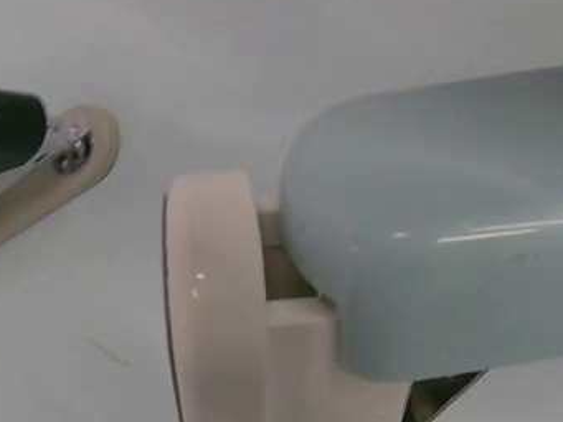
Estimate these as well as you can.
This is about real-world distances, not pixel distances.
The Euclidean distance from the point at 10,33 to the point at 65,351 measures 156 millimetres.
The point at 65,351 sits 322 millimetres from the camera.
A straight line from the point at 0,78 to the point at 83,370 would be 147 millimetres long.
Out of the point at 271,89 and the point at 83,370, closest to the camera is the point at 271,89.
